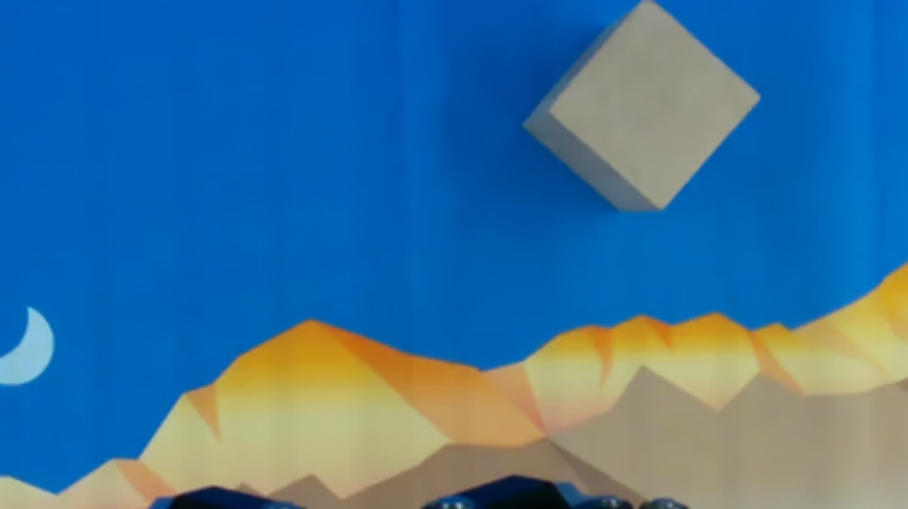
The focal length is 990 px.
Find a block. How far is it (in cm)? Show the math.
Pixel: (651, 102)
Edges: (583, 177), (700, 45)
Size in pixels = sqrt((700 - 583)^2 + (177 - 45)^2) = 176 px
Real size: about 7.1 cm
Depth = focal length * real size / size in pixels = 990 * 7.1 / 176 = 39.9 cm
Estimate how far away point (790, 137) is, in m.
0.446
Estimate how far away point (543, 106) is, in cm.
41.1
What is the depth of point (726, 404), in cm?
44.8
